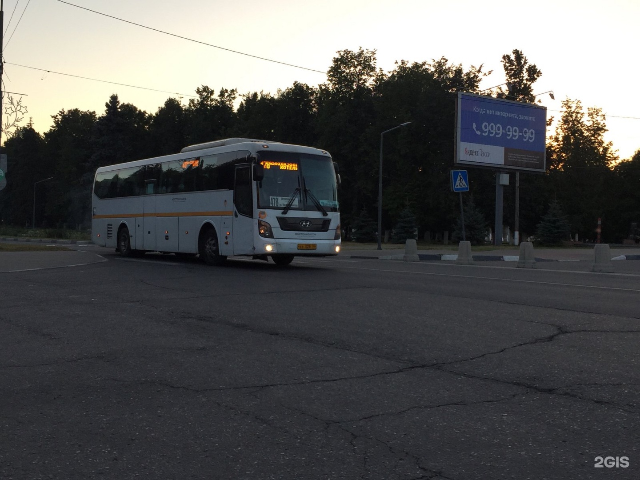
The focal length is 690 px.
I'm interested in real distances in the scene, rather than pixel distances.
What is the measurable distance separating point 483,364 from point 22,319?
18.9 feet

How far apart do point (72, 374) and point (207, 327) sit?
2395mm

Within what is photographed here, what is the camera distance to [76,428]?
422cm

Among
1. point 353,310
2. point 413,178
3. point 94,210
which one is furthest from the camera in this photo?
point 413,178

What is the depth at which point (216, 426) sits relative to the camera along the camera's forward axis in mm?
4227

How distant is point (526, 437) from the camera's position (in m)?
4.01

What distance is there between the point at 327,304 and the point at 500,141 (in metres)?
30.4

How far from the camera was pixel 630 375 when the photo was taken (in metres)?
5.53

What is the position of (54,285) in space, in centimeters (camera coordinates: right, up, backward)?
(-489, -84, -1273)

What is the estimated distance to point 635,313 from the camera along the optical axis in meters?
9.10

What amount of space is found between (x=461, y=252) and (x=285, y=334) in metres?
15.9

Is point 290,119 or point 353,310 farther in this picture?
point 290,119

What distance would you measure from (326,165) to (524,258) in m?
6.79

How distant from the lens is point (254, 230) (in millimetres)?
17000

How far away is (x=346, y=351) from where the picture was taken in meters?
6.56

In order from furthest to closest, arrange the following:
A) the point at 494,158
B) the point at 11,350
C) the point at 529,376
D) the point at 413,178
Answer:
the point at 413,178, the point at 494,158, the point at 11,350, the point at 529,376

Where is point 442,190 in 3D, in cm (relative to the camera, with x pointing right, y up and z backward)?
(1051, 425, -5941)

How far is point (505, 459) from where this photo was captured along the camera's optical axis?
367 cm

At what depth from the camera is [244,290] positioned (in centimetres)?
1175

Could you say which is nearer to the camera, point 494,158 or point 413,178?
point 494,158

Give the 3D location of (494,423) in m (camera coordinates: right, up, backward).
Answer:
(1.08, -1.13, -4.27)

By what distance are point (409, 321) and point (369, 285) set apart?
436 cm
